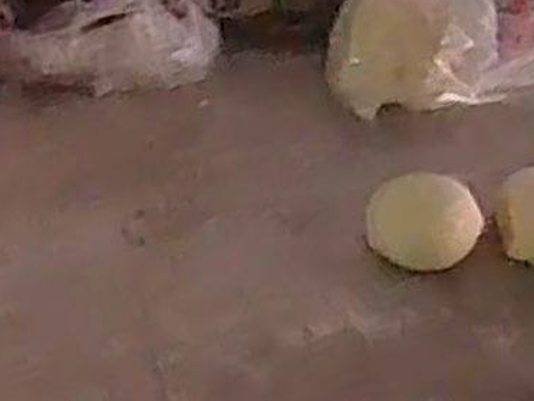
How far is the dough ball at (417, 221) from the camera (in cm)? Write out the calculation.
Endpoints: (364, 221), (484, 221)
True size ≈ 6.7 cm
Size in the image = 484 − 364 = 120 px
Focal length ≈ 1030 px
Distance = focal length × true size / size in the image = 1030 × 6.7 / 120 = 57.5 cm
